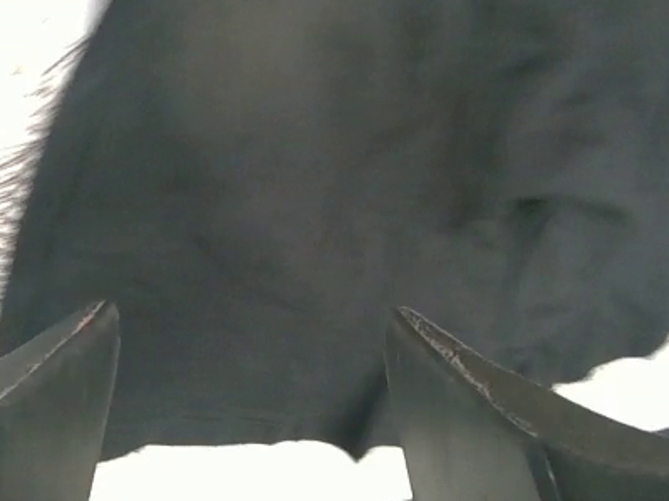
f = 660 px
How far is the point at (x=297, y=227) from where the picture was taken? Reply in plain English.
It's roughly 0.20 m from the lens.

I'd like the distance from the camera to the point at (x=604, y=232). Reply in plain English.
Close to 0.27 m.

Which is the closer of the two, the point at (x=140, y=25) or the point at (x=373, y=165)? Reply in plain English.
The point at (x=140, y=25), it seems.

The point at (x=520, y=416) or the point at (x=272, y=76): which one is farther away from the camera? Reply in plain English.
Farther: the point at (x=272, y=76)

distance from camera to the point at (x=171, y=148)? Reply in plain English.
Roughly 0.17 m from the viewpoint.

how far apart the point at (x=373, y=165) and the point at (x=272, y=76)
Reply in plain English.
~0.05 m

